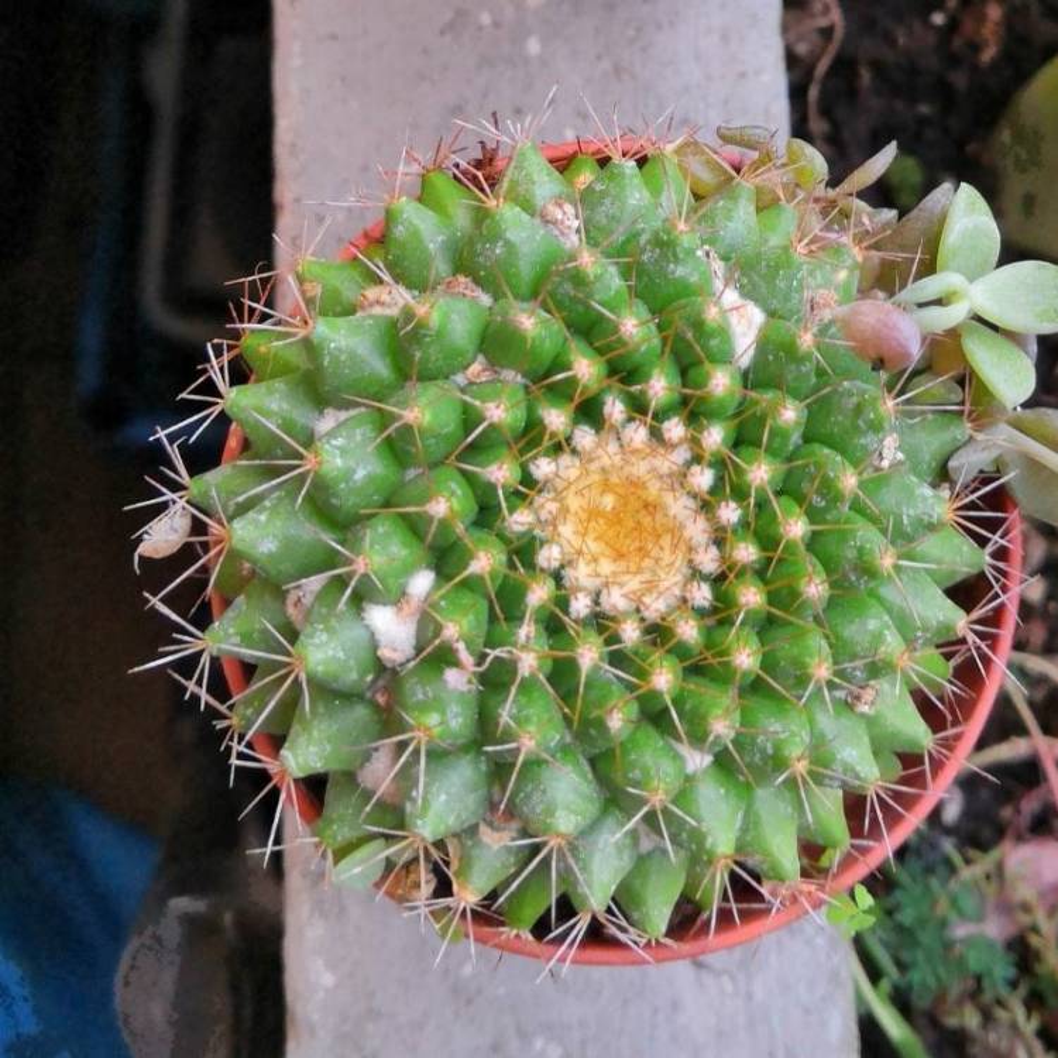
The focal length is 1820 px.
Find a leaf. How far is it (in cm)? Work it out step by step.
Pixel: (913, 240)
Endpoints: (883, 289), (950, 184)
Apparent size = √((950 - 883)² + (289 - 184)²) = 125 px
Physical size ≈ 1.9 cm
Distance = focal length × physical size / apparent size = 1820 × 1.9 / 125 = 27.7 cm
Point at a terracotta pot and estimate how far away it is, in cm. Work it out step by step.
Pixel: (876, 821)
Endpoints: (233, 691), (967, 754)
Apparent size = √((967 - 233)² + (754 - 691)²) = 737 px
Physical size ≈ 11.1 cm
Distance = focal length × physical size / apparent size = 1820 × 11.1 / 737 = 27.4 cm
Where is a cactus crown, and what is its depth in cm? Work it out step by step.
Pixel: (584, 539)
Endpoints: (429, 913), (761, 144)
Apparent size = √((761 - 429)² + (913 - 144)²) = 838 px
Physical size ≈ 10.7 cm
Distance = focal length × physical size / apparent size = 1820 × 10.7 / 838 = 23.2 cm
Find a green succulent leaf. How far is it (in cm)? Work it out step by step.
Pixel: (968, 236)
Endpoints: (968, 278), (971, 185)
Apparent size = √((971 - 968)² + (278 - 185)²) = 93 px
Physical size ≈ 1.4 cm
Distance = focal length × physical size / apparent size = 1820 × 1.4 / 93 = 27.4 cm
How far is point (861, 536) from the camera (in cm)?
23.3
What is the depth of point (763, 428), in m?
0.235
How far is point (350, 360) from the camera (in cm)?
22.8
